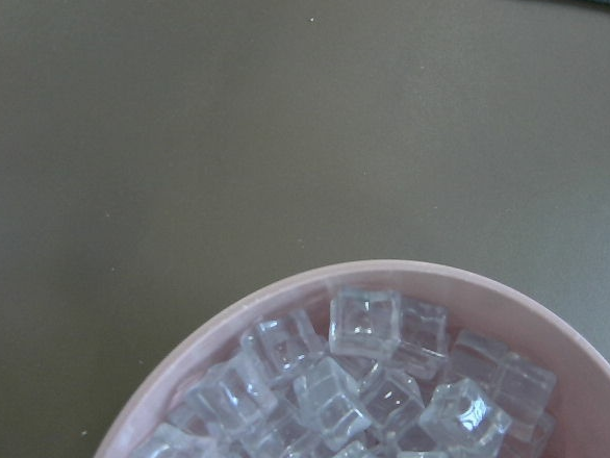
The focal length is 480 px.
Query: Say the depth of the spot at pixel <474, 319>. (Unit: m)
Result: about 0.191 meters
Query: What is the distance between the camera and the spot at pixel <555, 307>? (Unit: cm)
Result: about 27.5 centimeters
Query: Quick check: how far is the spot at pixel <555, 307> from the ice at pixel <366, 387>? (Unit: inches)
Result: about 5.7 inches
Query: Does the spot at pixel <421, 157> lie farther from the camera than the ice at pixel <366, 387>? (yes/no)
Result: yes
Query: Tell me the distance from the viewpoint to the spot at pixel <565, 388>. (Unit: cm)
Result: about 18.7 centimeters
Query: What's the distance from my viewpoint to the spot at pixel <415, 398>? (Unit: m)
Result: about 0.195 meters
